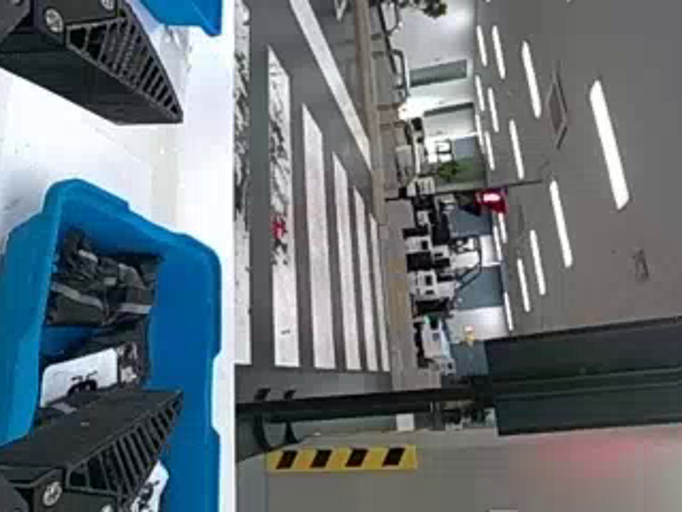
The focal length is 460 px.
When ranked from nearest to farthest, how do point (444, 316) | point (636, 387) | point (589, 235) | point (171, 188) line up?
point (171, 188) → point (636, 387) → point (589, 235) → point (444, 316)

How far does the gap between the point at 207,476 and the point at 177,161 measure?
397 millimetres

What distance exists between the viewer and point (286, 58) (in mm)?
3700

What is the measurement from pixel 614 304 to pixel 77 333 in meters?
5.36

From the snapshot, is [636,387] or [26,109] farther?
[636,387]

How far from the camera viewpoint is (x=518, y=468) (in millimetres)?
2133

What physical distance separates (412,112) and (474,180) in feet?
5.56

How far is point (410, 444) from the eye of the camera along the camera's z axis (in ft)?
7.75

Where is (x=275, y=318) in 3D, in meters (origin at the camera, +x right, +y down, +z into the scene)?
(-0.393, 0.382, 2.833)

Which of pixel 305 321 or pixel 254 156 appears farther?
pixel 305 321

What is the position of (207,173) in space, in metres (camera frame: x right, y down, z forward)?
(-0.200, -0.124, 0.701)

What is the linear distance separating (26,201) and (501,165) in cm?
826.0

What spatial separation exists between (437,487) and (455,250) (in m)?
8.05

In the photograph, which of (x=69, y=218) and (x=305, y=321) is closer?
(x=69, y=218)

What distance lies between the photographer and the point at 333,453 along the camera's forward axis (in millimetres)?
2367

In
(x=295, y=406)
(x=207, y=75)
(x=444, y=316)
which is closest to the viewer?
(x=207, y=75)

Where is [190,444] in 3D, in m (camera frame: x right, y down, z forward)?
(-0.156, 0.197, 0.485)

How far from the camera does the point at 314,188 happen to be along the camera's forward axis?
3971mm

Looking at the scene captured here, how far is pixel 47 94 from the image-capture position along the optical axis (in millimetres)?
440

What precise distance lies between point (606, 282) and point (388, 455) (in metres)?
3.79

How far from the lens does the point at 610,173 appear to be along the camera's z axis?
434.7cm

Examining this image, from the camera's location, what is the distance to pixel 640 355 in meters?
1.51

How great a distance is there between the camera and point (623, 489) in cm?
199.7
